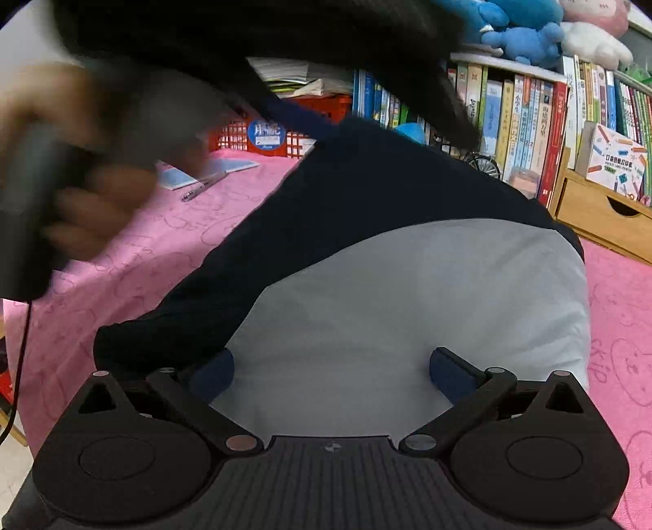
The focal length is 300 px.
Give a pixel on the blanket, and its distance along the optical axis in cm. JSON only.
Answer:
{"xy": [122, 253], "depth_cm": 26.2}

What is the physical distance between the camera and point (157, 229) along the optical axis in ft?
1.002

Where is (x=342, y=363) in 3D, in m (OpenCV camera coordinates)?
(0.004, 0.037, 0.135)

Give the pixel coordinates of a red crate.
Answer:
(283,134)

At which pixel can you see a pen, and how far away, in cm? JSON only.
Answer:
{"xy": [203, 189], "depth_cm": 41.4}

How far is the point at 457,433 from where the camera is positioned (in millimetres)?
58

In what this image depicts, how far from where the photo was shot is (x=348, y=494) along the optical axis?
0.042 metres

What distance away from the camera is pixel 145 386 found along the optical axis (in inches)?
2.94

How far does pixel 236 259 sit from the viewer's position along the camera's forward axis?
16.4 centimetres

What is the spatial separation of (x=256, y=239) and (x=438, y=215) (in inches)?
4.50

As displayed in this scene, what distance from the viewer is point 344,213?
0.180m

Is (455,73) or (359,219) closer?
(359,219)

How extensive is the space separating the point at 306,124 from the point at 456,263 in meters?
0.125

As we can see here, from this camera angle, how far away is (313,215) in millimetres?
179

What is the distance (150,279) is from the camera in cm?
22.5

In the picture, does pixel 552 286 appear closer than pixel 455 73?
Yes

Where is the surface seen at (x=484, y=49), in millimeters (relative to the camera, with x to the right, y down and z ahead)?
(241, -370, 339)

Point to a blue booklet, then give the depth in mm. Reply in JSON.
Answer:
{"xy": [228, 164], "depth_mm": 532}

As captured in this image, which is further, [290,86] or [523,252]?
[290,86]

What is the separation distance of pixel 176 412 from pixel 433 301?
0.419ft

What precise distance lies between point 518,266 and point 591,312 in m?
0.141
